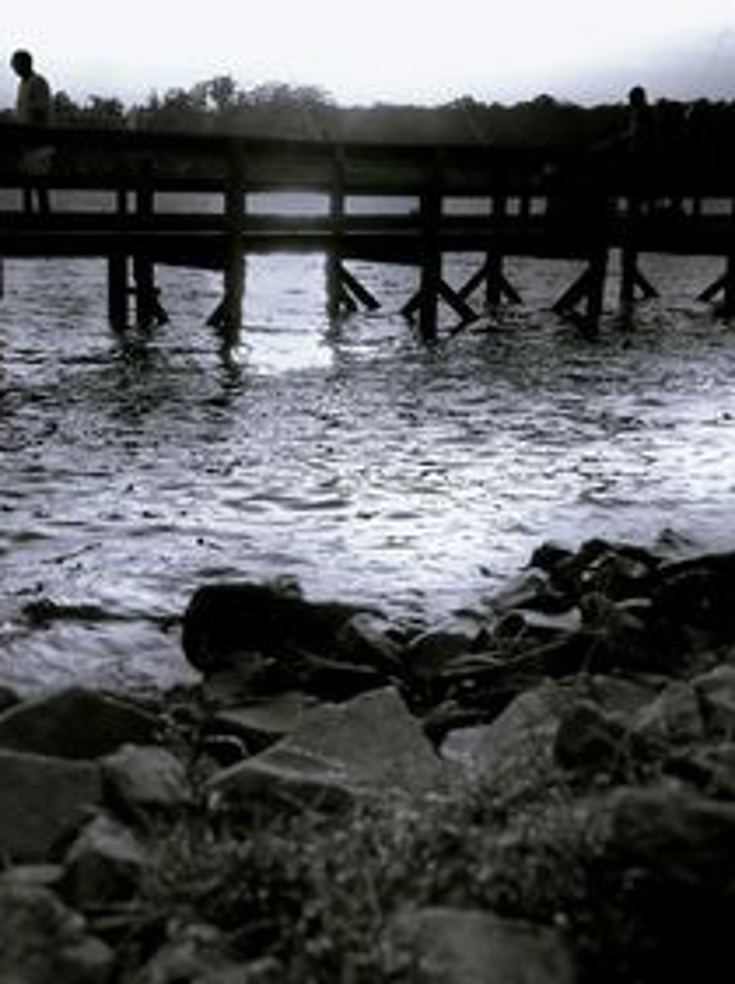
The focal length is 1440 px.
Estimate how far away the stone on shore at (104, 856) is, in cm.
370.9
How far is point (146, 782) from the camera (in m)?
4.297
